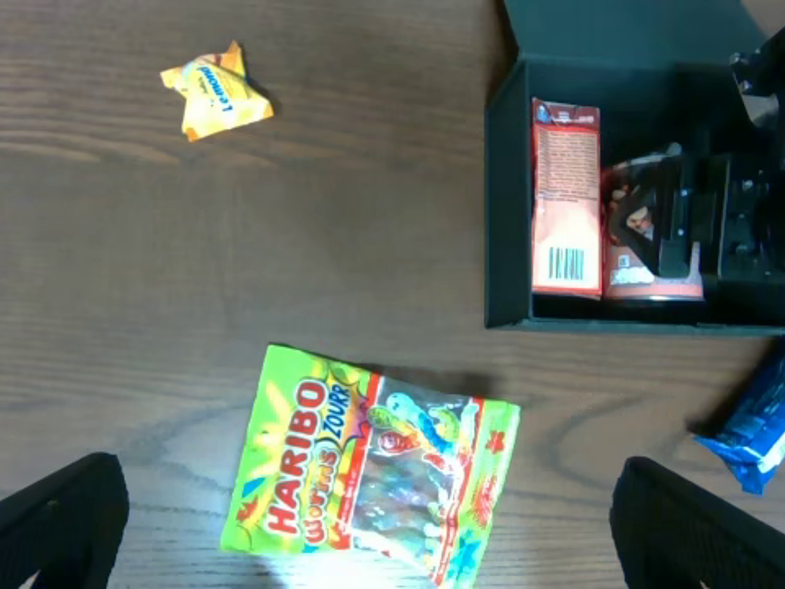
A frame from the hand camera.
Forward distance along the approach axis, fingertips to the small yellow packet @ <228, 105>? 33.0 centimeters
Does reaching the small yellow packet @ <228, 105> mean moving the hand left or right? left
